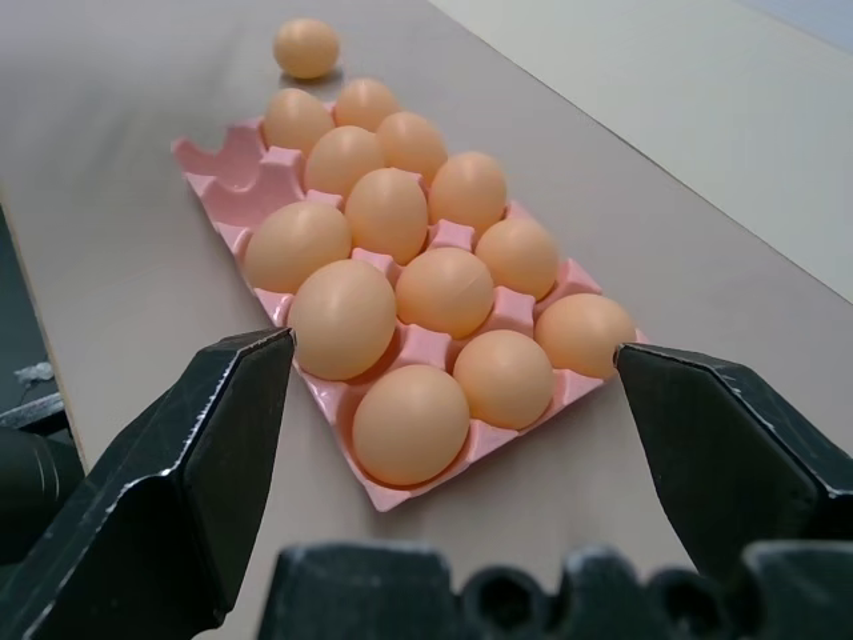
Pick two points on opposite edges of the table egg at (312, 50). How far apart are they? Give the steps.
Actual size ≈ 5.2 cm
Opposite edges: (273, 50), (339, 50)
Apparent size = 339 − 273 = 66 px
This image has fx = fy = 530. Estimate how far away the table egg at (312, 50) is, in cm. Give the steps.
Distance = focal length × actual size ÷ apparent size = 530 × 5.2 ÷ 66 = 41.8 cm
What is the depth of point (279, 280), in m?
0.222
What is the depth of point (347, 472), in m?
0.199
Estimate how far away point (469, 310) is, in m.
0.216
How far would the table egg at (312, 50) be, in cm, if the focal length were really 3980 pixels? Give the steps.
Distance = focal length × actual size ÷ apparent size = 3980 × 5.2 ÷ 66 = 313.6 cm
